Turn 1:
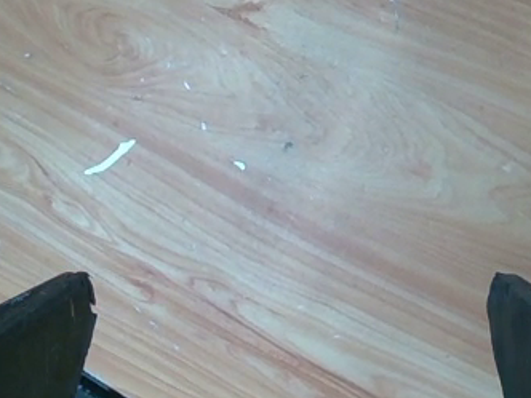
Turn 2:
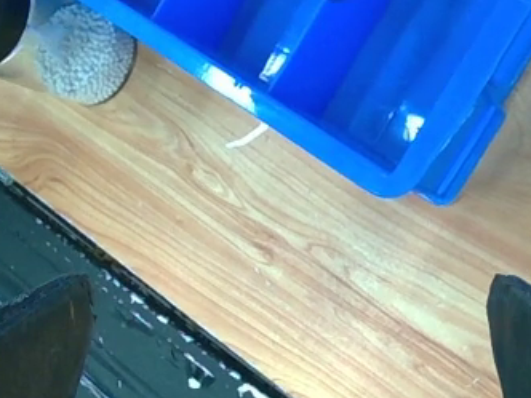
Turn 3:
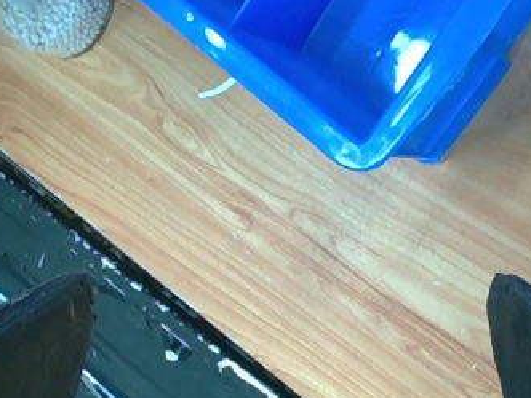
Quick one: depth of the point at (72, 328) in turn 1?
Looks like 141 millimetres.
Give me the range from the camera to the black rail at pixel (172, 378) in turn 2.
Roughly 408 millimetres.
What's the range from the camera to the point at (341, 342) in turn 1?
Its depth is about 314 millimetres.
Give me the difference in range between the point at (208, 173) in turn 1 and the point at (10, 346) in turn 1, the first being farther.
The point at (208, 173) in turn 1 sits 220 millimetres further back.
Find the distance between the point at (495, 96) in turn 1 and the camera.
About 280 millimetres from the camera.
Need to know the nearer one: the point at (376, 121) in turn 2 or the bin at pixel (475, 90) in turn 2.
That's the bin at pixel (475, 90) in turn 2.
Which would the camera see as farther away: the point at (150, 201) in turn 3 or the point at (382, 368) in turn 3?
The point at (150, 201) in turn 3 is farther.
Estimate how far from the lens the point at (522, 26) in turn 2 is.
Depth: 250 millimetres.
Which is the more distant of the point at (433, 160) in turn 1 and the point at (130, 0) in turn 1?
I think the point at (130, 0) in turn 1.
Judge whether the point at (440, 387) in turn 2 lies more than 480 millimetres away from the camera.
no
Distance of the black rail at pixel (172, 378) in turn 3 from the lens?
I'd say 371 millimetres.
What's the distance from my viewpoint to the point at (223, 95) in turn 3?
The depth is 351 millimetres.
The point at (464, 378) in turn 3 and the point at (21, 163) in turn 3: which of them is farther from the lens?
That's the point at (21, 163) in turn 3.
